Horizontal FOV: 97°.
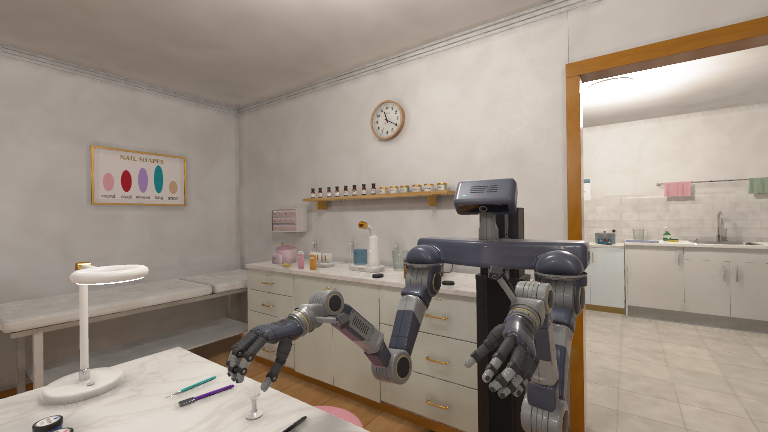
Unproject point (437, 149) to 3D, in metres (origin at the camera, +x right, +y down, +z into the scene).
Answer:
(0.381, -0.474, 2.440)

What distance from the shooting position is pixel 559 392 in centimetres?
80.5

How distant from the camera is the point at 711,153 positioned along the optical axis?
4.098m

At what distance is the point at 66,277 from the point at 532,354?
11.258 feet

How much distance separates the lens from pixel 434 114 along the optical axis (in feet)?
8.045

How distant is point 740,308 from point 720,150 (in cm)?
182.9

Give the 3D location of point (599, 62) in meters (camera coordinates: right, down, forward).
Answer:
(1.171, -0.834, 1.860)

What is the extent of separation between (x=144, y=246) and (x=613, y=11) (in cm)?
387.4

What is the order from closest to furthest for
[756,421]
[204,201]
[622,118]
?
[756,421]
[204,201]
[622,118]

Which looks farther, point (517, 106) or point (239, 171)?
point (239, 171)

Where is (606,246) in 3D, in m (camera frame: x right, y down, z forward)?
(2.780, 0.381, 4.276)

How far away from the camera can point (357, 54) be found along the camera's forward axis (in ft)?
8.493

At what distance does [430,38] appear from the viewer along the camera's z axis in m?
2.369

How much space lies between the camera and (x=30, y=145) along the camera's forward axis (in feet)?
8.232

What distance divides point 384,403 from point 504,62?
2.302m

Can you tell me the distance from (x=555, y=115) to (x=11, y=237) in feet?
12.276

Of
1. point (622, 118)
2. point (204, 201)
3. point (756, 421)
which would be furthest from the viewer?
point (622, 118)

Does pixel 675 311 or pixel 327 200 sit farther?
pixel 675 311

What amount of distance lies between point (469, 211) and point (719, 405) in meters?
2.558

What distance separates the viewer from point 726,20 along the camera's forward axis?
1.585m

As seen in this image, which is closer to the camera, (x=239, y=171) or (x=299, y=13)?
(x=299, y=13)

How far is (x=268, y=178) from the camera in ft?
11.681

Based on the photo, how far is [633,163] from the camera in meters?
4.535
